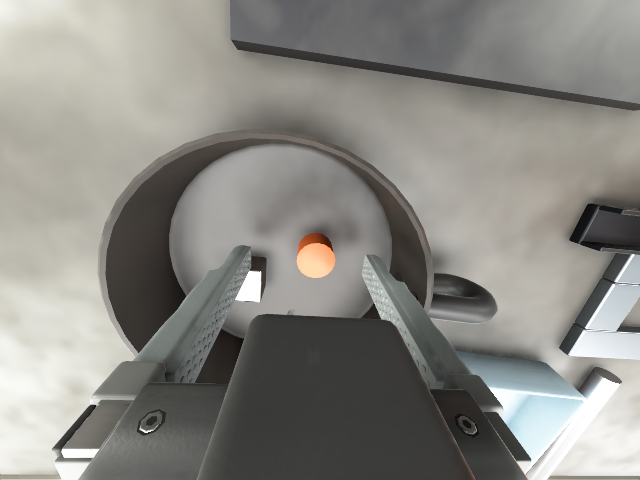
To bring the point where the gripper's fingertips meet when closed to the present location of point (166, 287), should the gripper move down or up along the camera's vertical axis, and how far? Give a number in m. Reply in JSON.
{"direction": "down", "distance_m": 0.024}

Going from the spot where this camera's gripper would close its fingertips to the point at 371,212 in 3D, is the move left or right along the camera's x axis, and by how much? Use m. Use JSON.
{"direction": "right", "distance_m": 0.051}

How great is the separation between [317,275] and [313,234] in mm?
34

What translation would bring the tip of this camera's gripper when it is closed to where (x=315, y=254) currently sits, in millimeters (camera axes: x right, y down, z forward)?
(5, -4, 5)

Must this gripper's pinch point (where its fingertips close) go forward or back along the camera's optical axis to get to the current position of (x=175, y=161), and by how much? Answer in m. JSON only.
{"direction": "back", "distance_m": 0.052}

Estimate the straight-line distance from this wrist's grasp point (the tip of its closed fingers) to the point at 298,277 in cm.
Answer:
4.8

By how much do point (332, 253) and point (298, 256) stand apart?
0.086 feet

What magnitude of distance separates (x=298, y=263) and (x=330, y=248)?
0.089 feet

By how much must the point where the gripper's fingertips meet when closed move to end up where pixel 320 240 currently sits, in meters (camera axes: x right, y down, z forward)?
(0.009, -0.015, 0.013)

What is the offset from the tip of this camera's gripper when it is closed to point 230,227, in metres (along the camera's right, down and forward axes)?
(-0.065, -0.025, 0.024)

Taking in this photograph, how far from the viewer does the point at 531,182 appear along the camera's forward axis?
0.642 ft

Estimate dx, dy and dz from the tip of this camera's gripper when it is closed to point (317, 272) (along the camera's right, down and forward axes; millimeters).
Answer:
(7, 10, 11)

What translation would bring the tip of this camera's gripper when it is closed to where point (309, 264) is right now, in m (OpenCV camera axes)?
(0.000, 0.004, 0.008)

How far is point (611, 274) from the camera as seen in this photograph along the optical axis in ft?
0.738

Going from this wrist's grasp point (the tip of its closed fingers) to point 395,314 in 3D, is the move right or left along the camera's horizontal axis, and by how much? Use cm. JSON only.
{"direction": "right", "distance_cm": 4.4}

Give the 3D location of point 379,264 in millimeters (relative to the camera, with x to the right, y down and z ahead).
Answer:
(39, 16, 152)

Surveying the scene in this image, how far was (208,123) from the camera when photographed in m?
0.168

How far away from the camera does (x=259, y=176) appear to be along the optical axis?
17.8cm

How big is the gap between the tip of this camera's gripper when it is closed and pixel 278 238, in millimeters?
43

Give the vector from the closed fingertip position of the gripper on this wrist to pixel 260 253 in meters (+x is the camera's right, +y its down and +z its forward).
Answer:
(-0.043, -0.003, 0.033)
